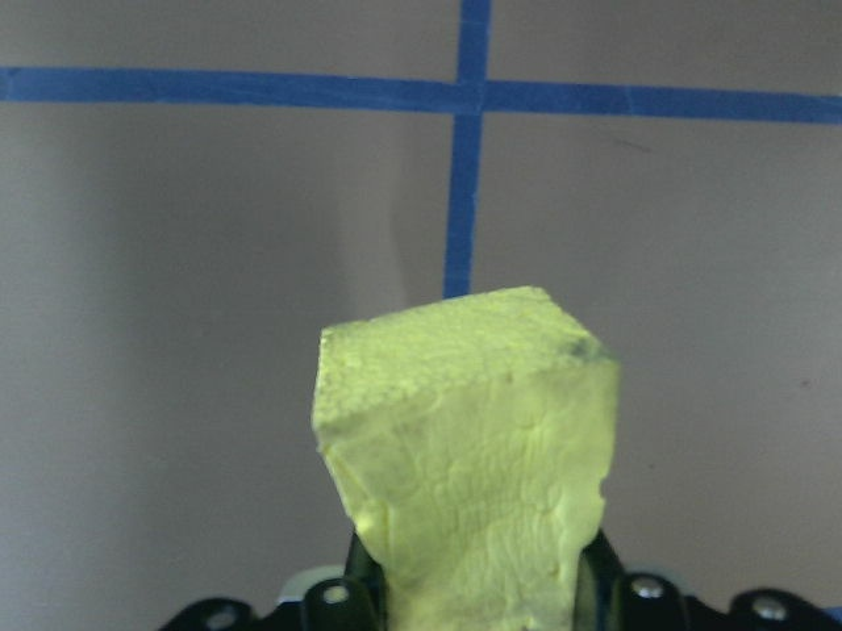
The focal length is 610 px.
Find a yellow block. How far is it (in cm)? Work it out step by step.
Pixel: (463, 410)
Edges: (324, 458), (609, 458)
Apparent span = 609 - 324 = 285 px
Physical span ~ 5.4 cm
Distance from the camera = focal length * physical span / apparent span = 610 * 5.4 / 285 = 11.6 cm
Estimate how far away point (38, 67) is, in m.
0.185
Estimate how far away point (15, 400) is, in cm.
21.8
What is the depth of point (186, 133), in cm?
19.6
